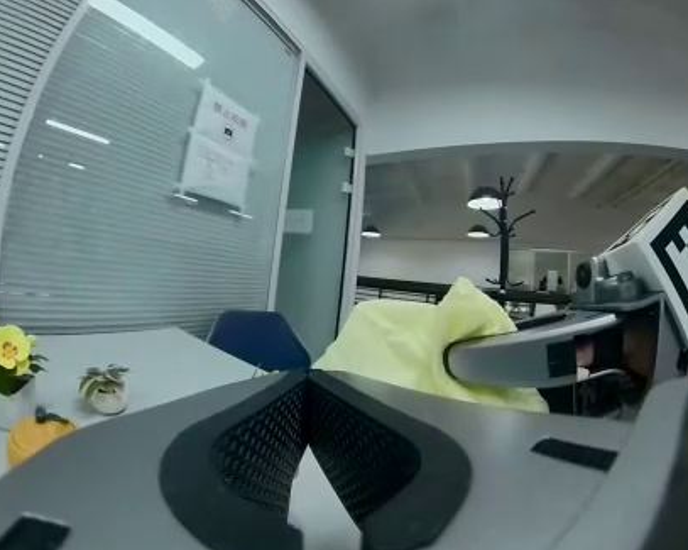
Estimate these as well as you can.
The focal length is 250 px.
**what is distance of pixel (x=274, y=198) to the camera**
125.7 cm

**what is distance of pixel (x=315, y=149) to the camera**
220.5 cm

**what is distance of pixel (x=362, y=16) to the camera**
176.5 cm

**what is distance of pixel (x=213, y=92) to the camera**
80.5 cm

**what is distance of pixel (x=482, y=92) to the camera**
186.4 cm

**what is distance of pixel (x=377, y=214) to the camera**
348.0 cm

